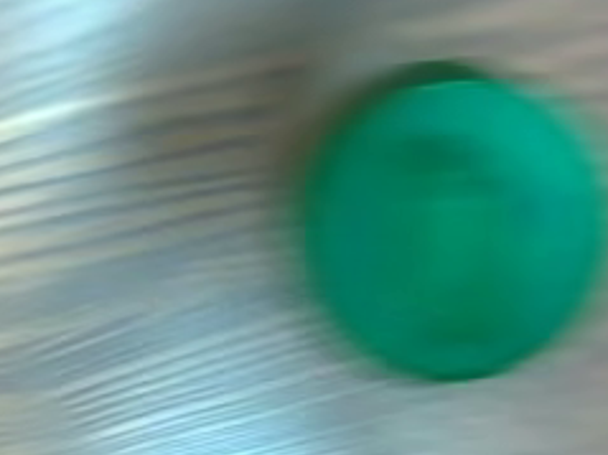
From the viewpoint of this photo, point (138, 293) is twenty-six centimetres away.
Seen from the camera, point (578, 148) lies at a depth of seventeen centimetres.
As far as I can tell, point (265, 441) is twenty-eight centimetres from the camera.
Out of point (156, 148) and point (527, 435), the one further from the camera is point (527, 435).
Point (128, 189) appears at a camera distance of twenty-five centimetres.
The scene depth at point (408, 405) is twenty-eight centimetres.
